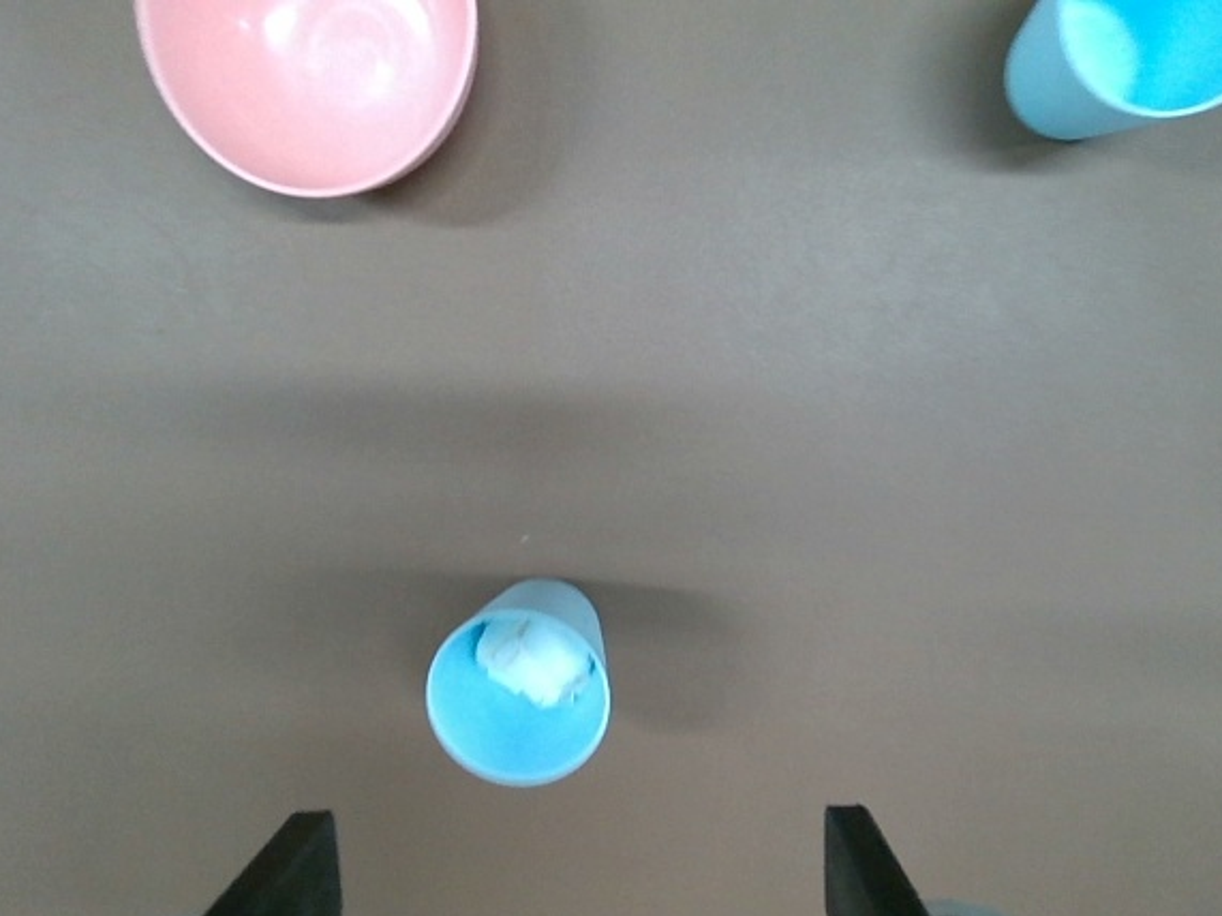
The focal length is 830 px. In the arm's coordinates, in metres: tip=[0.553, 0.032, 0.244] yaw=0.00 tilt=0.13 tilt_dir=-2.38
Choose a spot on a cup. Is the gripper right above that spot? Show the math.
Cup: pixel (1163, 63)
Spot straight below the gripper: (657, 537)
Offset right in the image ≈ 0.204 m
Offset up in the image ≈ 0.199 m
Image right, in the arm's axes = (cos(yaw), sin(yaw)) = (cos(0.00), sin(0.00)) = (1.000, 0.000)
Image up, in the arm's axes = (-sin(yaw), cos(yaw)) = (0.000, 1.000)
Move = offset right · image right + offset up · image up = 0.204 · (1.000, 0.000) + 0.199 · (0.000, 1.000) = (0.204, 0.199) m
Target = tip + move = (0.553, 0.032) + (0.204, 0.199) = (0.757, 0.231) m
Length of the move = √(0.204² + 0.199²) = 0.285 m
Lined up (within 0.02 m)? 0.285 ≥ 0.02, so no
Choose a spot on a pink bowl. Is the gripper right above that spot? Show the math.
Pink bowl: pixel (317, 97)
Spot straight below the gripper: (657, 537)
Offset right in the image ≈ -0.149 m
Offset up in the image ≈ 0.202 m
Image right, in the arm's axes = (cos(yaw), sin(yaw)) = (cos(0.00), sin(0.00)) = (1.000, 0.000)
Image up, in the arm's axes = (-sin(yaw), cos(yaw)) = (0.000, 1.000)
Move = offset right · image right + offset up · image up = -0.149 · (1.000, 0.000) + 0.202 · (0.000, 1.000) = (-0.149, 0.202) m
Target = tip + move = (0.553, 0.032) + (-0.149, 0.202) = (0.404, 0.234) m
Length of the move = √((-0.149)² + 0.202²) = 0.251 m
Lined up (within 0.02 m)? 0.251 ≥ 0.02, so no
